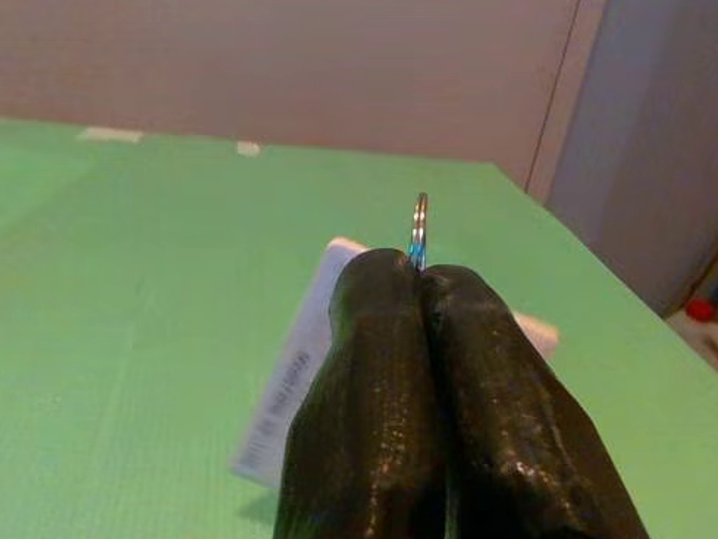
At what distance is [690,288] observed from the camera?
0.984 metres

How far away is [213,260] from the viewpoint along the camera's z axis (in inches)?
12.52

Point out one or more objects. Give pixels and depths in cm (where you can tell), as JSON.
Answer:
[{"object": "key ring", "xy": [420, 225]}, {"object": "white card", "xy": [295, 385], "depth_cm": 15.4}]

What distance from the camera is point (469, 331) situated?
0.071 meters

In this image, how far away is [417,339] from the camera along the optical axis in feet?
0.231

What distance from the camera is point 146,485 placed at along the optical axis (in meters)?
0.189

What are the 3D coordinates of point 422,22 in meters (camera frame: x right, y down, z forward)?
(0.088, -0.345, 0.812)

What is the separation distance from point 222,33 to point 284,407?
30.80 inches

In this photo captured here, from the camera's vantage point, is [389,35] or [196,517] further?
[389,35]

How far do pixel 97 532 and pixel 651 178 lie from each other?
36.78 inches

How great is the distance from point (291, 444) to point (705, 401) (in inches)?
10.98

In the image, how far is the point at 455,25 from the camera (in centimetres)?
81.3

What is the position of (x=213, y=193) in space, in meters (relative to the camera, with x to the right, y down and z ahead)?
(-0.100, -0.052, 0.405)

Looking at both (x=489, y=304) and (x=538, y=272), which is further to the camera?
(x=538, y=272)

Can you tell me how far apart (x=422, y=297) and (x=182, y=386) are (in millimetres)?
170

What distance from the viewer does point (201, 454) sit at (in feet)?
0.665

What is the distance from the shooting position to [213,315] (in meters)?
0.273

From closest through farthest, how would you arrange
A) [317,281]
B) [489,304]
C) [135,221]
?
[489,304] < [317,281] < [135,221]
